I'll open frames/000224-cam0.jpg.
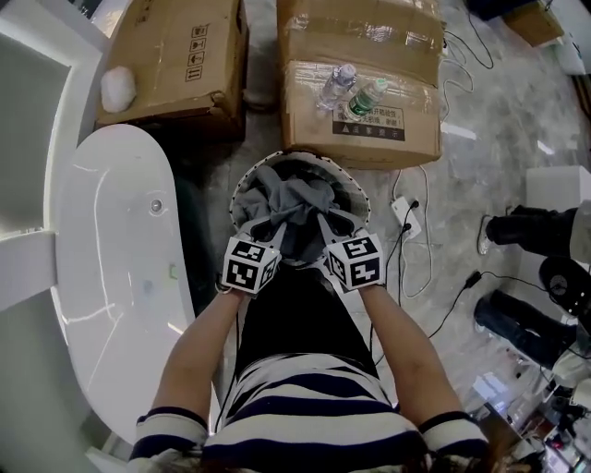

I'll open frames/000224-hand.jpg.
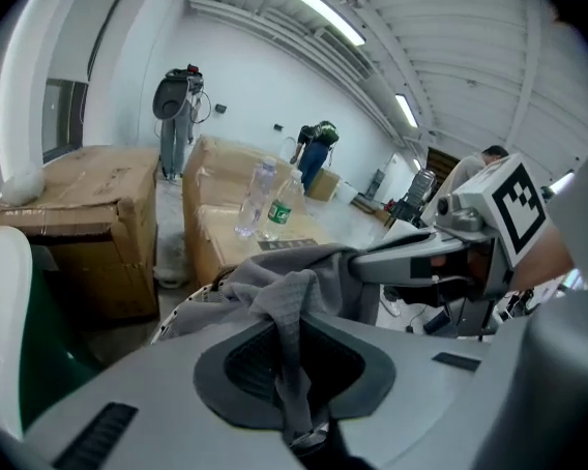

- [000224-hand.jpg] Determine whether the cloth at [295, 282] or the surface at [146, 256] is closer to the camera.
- the cloth at [295, 282]
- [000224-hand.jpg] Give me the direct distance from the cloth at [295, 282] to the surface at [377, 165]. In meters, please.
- 5.02 metres
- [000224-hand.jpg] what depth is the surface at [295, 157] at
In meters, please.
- 2.30 metres
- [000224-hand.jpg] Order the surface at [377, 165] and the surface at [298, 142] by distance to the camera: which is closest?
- the surface at [298, 142]
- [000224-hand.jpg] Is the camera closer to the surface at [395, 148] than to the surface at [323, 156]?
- no
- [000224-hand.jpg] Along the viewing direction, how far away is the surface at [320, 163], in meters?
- 2.07 metres
